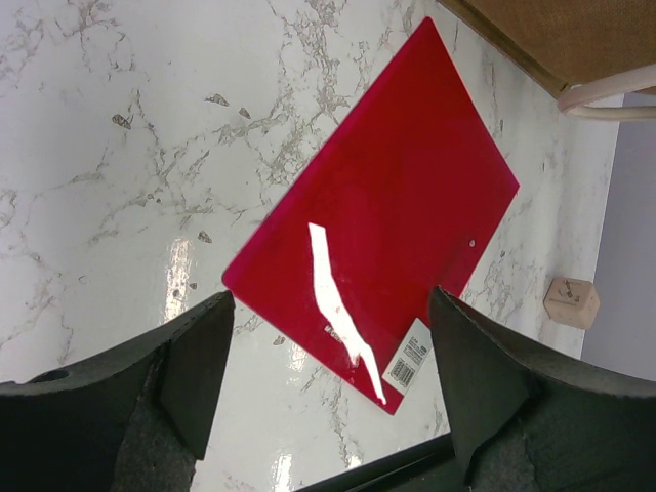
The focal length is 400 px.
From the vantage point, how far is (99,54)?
221 mm

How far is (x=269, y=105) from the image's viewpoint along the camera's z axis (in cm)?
28.9

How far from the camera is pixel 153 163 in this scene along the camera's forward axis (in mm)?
245

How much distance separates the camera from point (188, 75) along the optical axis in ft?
0.825

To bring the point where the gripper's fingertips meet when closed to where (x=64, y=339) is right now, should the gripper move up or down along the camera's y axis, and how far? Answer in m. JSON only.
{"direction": "down", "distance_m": 0.034}

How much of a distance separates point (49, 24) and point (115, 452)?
23.0 centimetres

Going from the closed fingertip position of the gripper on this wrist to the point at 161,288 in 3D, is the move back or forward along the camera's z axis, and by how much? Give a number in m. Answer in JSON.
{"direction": "forward", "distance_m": 0.109}

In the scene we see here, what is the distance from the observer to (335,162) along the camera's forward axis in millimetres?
332

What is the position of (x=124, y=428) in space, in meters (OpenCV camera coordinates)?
(-0.039, 0.033, 0.073)

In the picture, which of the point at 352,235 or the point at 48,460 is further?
the point at 352,235

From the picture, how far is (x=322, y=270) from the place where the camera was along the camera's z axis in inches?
13.24

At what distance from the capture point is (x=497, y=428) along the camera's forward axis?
8.3 cm

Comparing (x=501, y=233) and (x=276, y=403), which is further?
(x=501, y=233)

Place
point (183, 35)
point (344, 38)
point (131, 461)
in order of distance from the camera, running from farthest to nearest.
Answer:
point (344, 38), point (183, 35), point (131, 461)

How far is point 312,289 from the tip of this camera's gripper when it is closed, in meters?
0.184

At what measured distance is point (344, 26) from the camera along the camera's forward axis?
0.322 m

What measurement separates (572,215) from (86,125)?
2.225ft

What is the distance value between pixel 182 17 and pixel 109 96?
68 millimetres

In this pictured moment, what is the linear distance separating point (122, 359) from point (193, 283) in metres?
0.193

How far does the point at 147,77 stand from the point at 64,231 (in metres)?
0.101

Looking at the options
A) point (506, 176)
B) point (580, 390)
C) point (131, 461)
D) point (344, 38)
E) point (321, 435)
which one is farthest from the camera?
point (506, 176)

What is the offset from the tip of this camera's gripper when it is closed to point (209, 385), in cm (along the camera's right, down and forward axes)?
(-3.6, 2.3, -2.9)

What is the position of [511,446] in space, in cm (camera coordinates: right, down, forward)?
(3.4, 3.8, 7.7)

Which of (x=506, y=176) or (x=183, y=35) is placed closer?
(x=183, y=35)

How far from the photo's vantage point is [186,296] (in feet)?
0.881

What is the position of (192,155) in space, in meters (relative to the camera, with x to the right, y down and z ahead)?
(-0.092, -0.060, 0.259)

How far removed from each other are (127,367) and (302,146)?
255 mm
